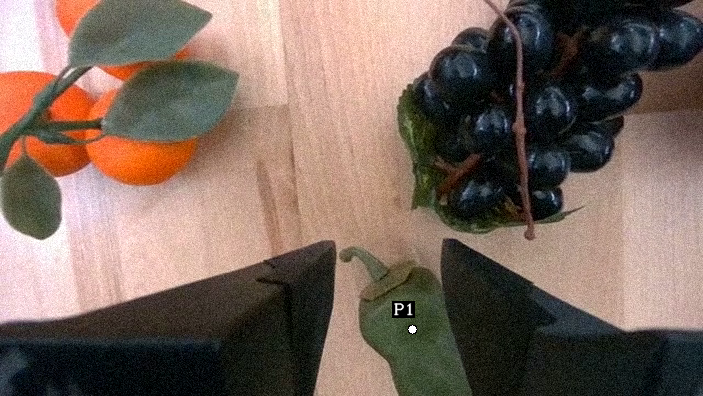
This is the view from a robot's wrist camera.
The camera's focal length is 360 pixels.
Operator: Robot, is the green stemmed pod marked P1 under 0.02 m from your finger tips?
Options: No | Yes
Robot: No
